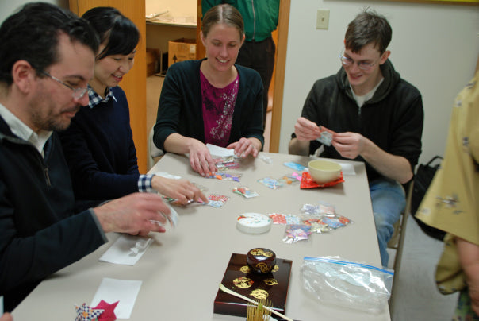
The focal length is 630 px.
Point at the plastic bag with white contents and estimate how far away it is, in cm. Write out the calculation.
Pixel: (347, 283)
Edges: (300, 271), (390, 294)
Size in the image = √((390 - 300)² + (294 - 271)²) = 93 px
True size ≈ 23.2 cm
Distance = focal length × true size / size in the image = 630 × 23.2 / 93 = 157.2 cm
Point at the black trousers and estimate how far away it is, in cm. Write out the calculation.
Pixel: (259, 64)
Edges: (255, 41), (263, 127)
Size in the image = √((263 - 255)² + (127 - 41)²) = 86 px
True size ≈ 55.5 cm
Distance = focal length × true size / size in the image = 630 × 55.5 / 86 = 406.6 cm
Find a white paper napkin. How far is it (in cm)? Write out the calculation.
Pixel: (125, 250)
Edges: (98, 260), (149, 242)
Size in the image = √((149 - 98)² + (260 - 242)²) = 54 px
True size ≈ 14.4 cm
Distance = focal length × true size / size in the image = 630 × 14.4 / 54 = 168.0 cm
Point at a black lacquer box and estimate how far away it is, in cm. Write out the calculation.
Pixel: (252, 286)
Edges: (216, 295), (289, 277)
Size in the image = √((289 - 216)² + (295 - 277)²) = 75 px
True size ≈ 18.3 cm
Distance = focal length × true size / size in the image = 630 × 18.3 / 75 = 153.7 cm
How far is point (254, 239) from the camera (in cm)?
179.3
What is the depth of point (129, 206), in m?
1.662
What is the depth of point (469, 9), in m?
3.468
